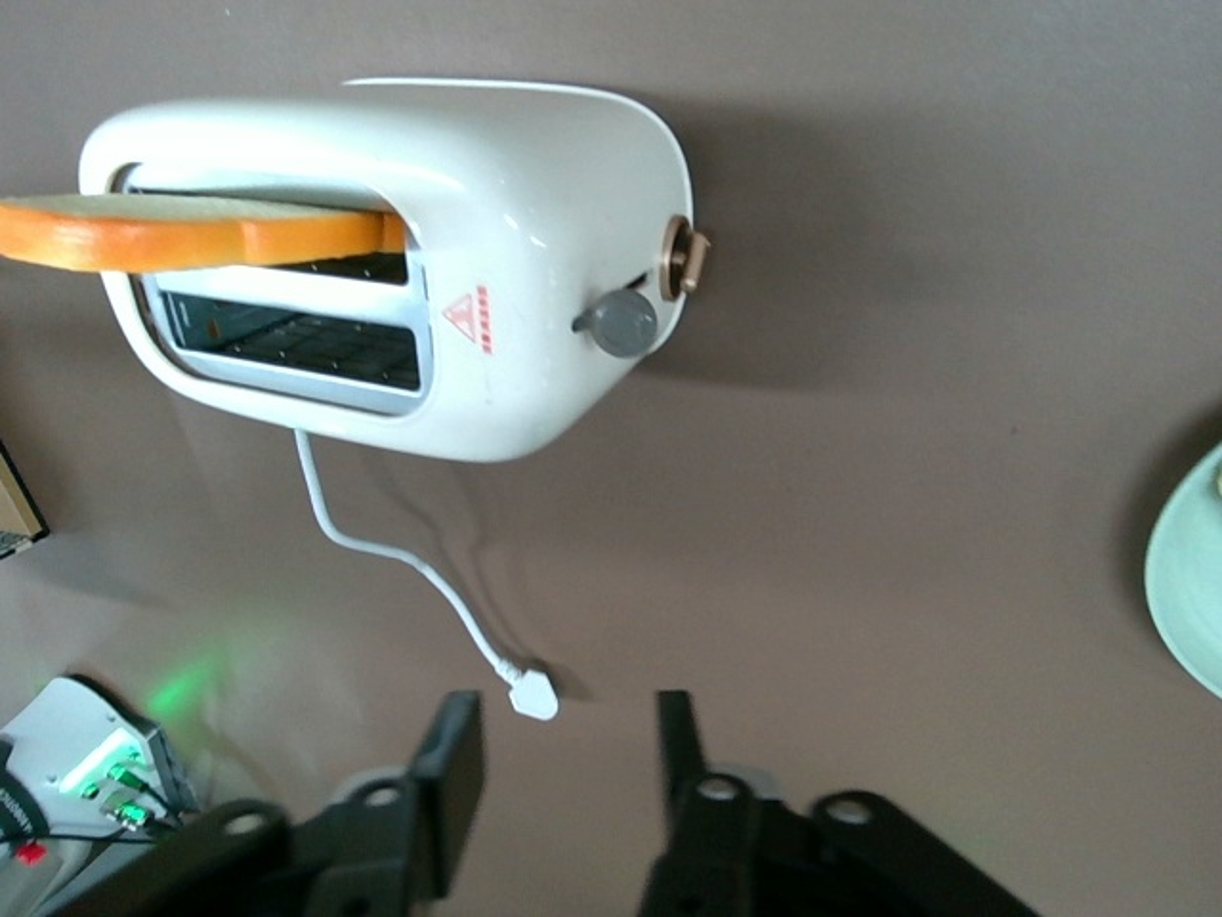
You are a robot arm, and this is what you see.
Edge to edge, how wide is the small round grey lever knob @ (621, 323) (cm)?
Something like 2 centimeters.
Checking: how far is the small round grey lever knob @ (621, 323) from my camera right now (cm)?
About 26 centimeters.
